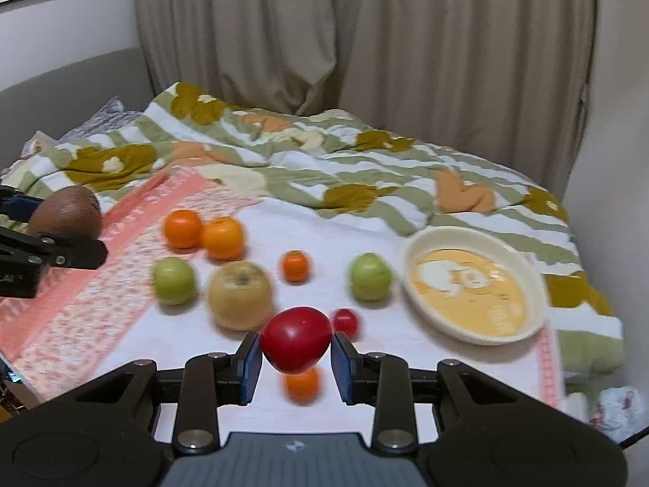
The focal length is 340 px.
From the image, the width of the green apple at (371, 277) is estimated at 4.7cm.
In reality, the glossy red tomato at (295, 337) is 3.0cm wide.
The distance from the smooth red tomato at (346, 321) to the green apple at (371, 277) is 5.8cm.
